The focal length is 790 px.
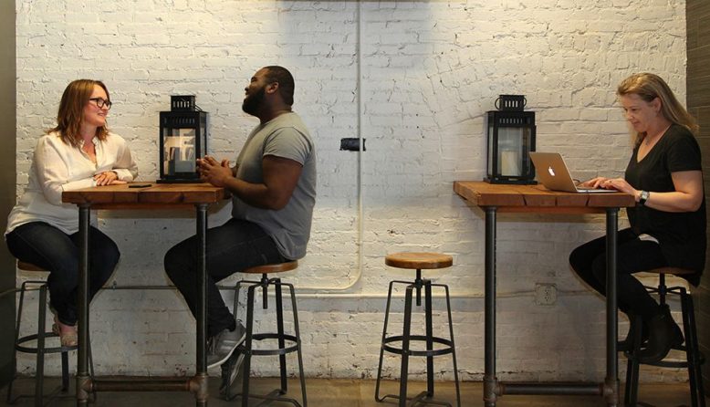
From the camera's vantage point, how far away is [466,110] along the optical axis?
4.53 metres

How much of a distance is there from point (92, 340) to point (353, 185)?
1.77 metres

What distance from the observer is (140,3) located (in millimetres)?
4555

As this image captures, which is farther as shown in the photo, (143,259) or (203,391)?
(143,259)

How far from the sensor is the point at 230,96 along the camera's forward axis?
14.9 ft

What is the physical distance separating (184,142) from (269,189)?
0.88 metres

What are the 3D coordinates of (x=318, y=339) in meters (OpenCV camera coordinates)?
(-0.21, 0.79, 4.61)

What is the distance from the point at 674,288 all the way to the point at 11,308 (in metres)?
3.56

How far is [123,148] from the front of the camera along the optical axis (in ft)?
14.2

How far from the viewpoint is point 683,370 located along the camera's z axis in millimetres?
4551

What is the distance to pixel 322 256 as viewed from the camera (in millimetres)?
4602

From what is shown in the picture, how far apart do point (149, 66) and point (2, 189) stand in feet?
3.50

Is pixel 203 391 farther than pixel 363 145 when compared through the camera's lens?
No

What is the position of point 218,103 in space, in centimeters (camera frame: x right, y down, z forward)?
(-78, -57, 455)

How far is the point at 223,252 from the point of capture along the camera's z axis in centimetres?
372

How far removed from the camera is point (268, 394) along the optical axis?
13.9 feet

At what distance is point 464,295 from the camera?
4.57 m

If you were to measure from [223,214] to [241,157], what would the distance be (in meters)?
0.63

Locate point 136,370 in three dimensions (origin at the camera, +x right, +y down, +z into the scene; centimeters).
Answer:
(-128, 97, 464)

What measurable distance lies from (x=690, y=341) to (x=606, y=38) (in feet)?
5.80

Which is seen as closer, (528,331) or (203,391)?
(203,391)
